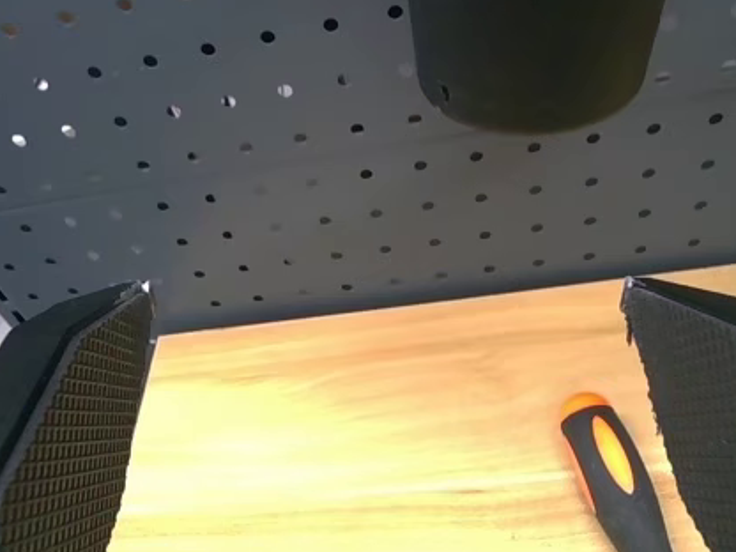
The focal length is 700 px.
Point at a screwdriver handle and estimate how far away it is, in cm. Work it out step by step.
Pixel: (628, 512)
Edge pixels: (600, 523), (654, 497)
Apparent span = √((654 - 600)² + (523 - 497)²) = 60 px
True span ≈ 2.2 cm
Depth = focal length · true span / apparent span = 700 · 2.2 / 60 = 25.7 cm
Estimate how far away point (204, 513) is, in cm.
31.0
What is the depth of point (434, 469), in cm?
29.8
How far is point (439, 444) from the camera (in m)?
0.306
